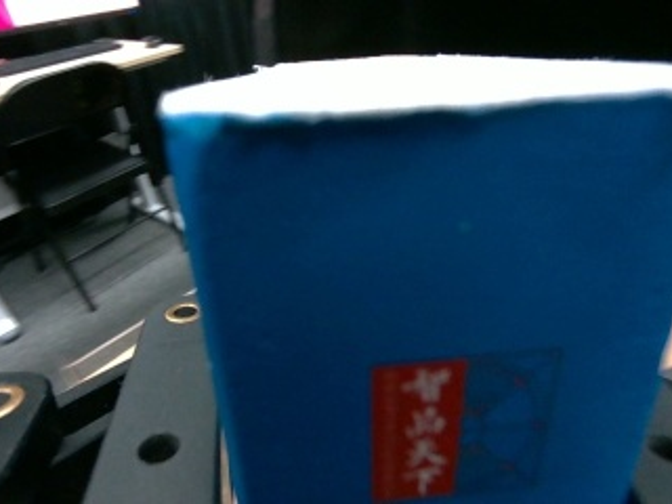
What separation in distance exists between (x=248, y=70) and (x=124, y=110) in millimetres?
1003

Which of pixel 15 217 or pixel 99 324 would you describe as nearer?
pixel 99 324

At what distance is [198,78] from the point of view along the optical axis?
7.742 feet

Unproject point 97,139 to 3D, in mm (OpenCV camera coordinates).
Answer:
(-1005, -474, 1880)

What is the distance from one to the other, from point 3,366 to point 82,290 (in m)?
0.32

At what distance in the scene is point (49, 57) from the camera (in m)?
1.52

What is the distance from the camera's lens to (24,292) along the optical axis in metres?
1.66

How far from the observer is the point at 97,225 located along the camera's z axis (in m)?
2.02

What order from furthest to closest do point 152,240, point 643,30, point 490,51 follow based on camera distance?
point 152,240
point 490,51
point 643,30

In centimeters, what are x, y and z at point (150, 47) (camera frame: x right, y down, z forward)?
(-67.1, -73.9, 161.3)

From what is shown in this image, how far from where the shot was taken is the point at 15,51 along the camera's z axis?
1613mm

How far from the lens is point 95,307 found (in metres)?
1.56

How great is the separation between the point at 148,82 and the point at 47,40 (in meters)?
0.48

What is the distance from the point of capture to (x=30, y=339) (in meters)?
1.46

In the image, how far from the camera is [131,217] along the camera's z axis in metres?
2.05

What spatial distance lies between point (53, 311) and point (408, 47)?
1.45m
